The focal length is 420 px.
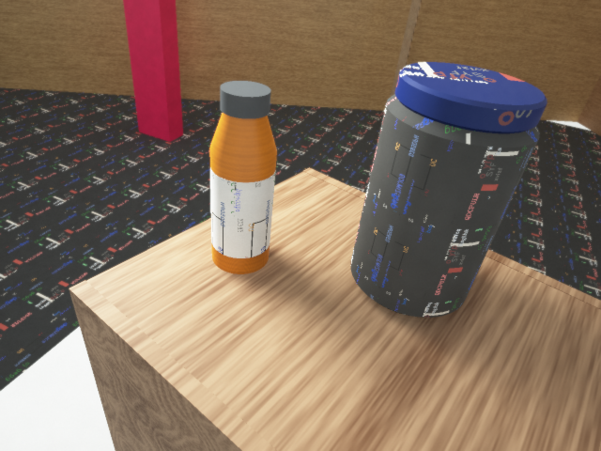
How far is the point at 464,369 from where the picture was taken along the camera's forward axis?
25.8 cm

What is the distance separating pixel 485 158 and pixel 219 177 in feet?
0.506

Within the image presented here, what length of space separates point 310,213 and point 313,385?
17.6 cm

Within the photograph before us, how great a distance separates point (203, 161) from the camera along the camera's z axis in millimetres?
2832

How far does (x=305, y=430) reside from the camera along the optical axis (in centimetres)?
21.6

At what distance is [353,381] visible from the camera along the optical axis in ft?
0.795

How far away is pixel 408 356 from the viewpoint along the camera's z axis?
261 millimetres

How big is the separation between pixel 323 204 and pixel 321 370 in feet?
0.604

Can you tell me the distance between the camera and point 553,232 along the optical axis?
255.3 centimetres

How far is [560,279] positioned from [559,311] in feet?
7.240

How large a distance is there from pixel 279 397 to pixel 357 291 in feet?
0.336

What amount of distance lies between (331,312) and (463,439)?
0.345ft

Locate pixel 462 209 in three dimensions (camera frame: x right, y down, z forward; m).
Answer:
(0.089, -0.009, 0.233)

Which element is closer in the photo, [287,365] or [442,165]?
[442,165]

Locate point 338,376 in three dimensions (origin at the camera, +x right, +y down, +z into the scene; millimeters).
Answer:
(22, 87, 244)

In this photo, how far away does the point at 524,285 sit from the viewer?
0.331 meters

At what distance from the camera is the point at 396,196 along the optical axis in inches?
9.70

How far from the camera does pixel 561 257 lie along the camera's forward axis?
2341 millimetres

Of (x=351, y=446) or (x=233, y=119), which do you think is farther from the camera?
(x=233, y=119)

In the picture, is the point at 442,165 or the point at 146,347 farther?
the point at 146,347

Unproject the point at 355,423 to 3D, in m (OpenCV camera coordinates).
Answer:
(0.029, 0.104, 0.222)
